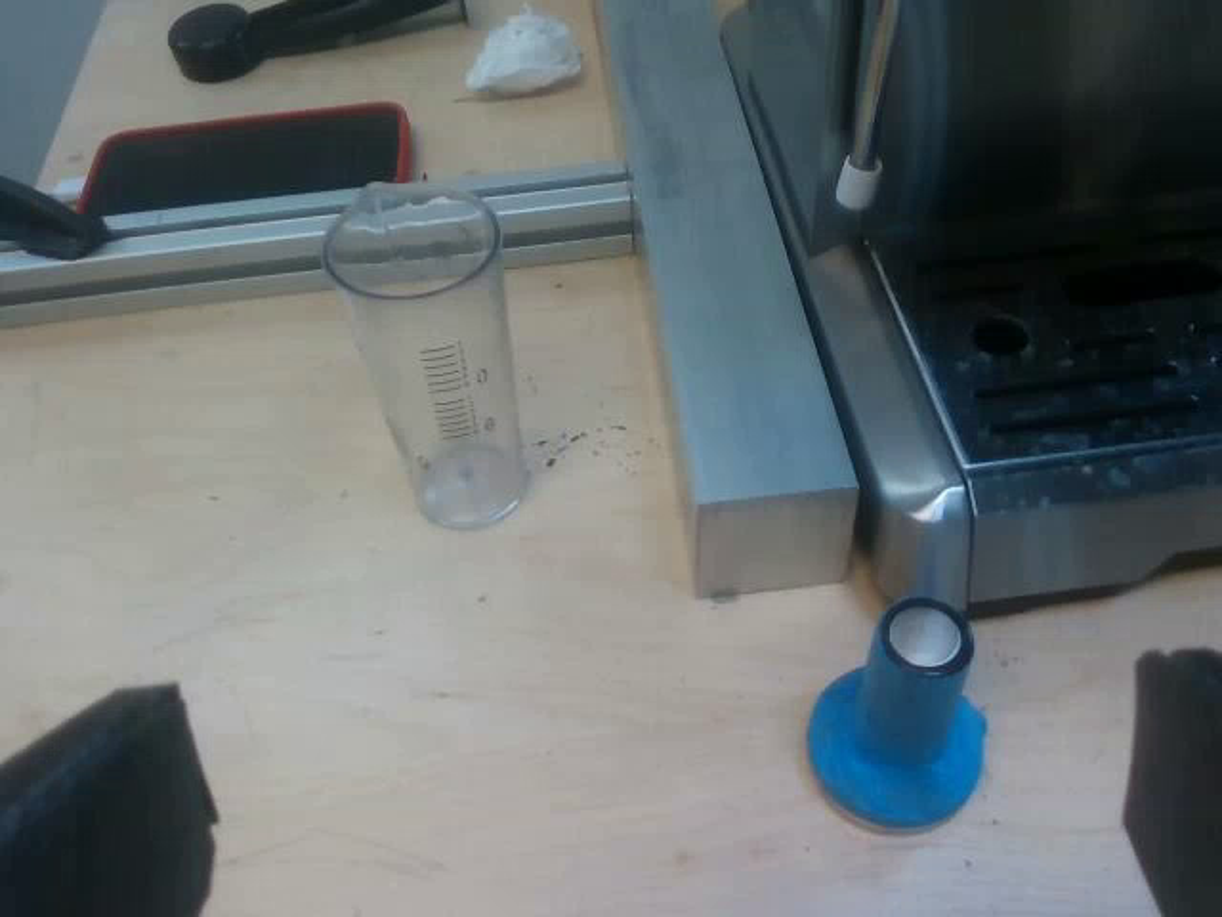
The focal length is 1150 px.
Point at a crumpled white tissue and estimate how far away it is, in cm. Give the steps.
Pixel: (520, 54)
Opposite edges: (478, 52), (581, 52)
Apparent span = 581 - 478 = 103 px
Actual span ≈ 5.2 cm
Depth = focal length × actual span / apparent span = 1150 × 5.2 / 103 = 58.1 cm
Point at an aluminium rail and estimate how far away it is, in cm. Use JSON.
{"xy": [230, 239], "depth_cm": 48.3}
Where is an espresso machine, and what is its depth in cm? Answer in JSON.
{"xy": [1041, 363], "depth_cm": 37.4}
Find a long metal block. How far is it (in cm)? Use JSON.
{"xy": [716, 287], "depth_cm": 41.4}
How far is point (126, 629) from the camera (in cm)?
39.4
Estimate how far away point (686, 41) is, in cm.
52.5
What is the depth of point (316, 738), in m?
0.36
